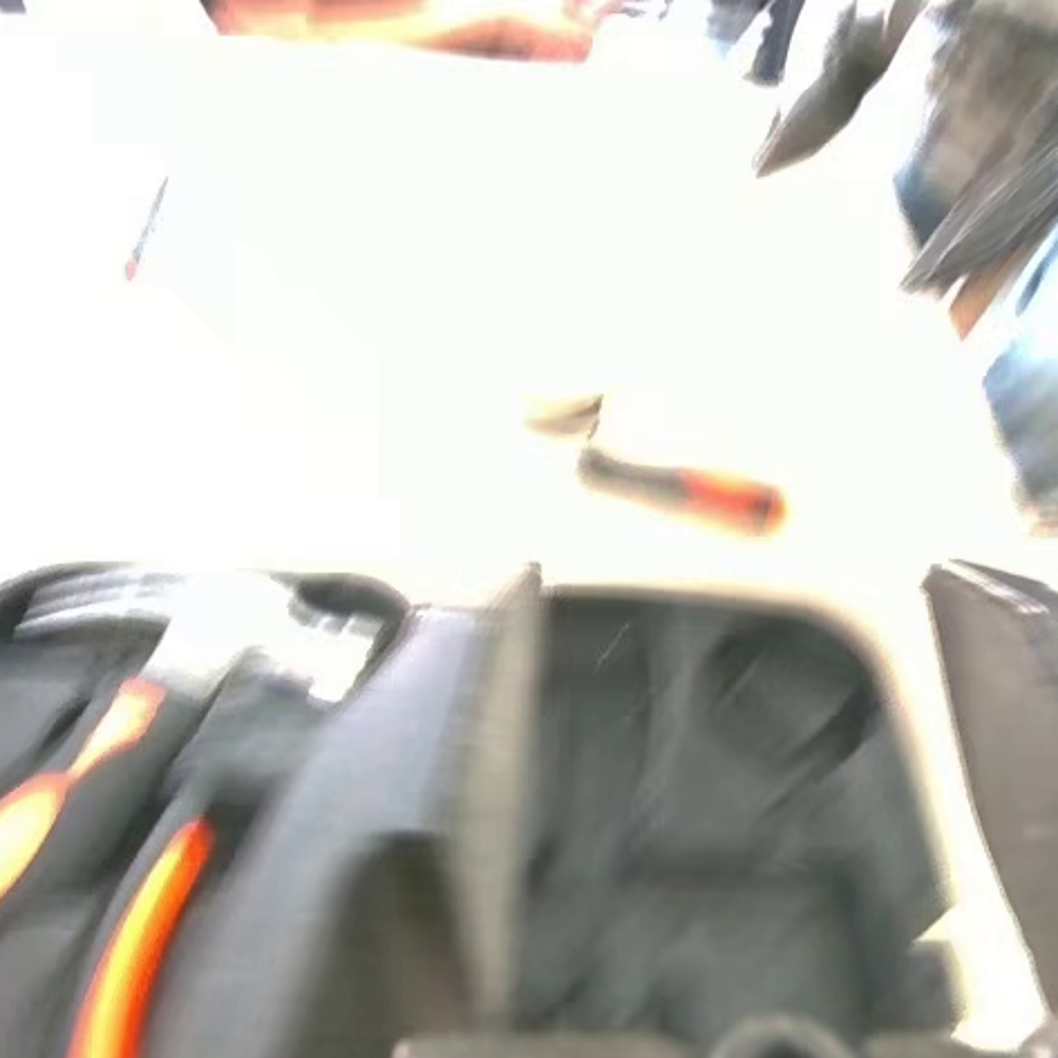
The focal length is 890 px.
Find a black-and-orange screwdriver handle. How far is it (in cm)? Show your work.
Pixel: (50, 833)
Edges: (22, 783), (100, 867)
Apparent span = √((100 - 22)² + (867 - 783)²) = 115 px
True span ≈ 2.9 cm
Distance from the camera = focal length × true span / apparent span = 890 × 2.9 / 115 = 22.4 cm
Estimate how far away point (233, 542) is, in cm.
28.1
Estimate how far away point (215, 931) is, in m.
0.091
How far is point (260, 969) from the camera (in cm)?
8.6
